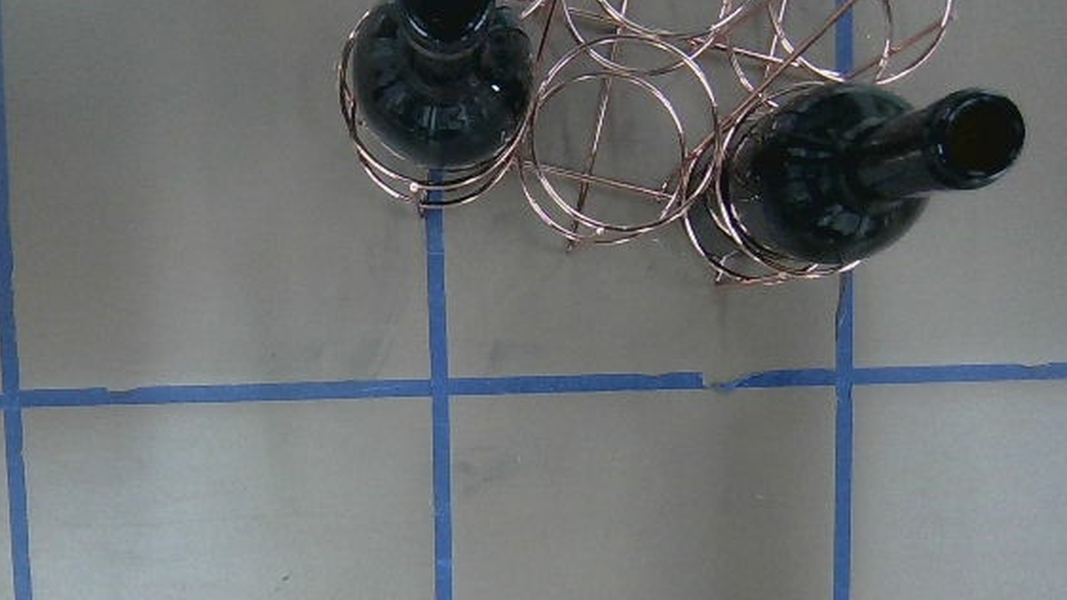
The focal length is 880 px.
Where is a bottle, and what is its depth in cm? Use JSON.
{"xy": [441, 52], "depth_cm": 25.1}
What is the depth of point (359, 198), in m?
0.495
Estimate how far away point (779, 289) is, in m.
0.508
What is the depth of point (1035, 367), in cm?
51.7
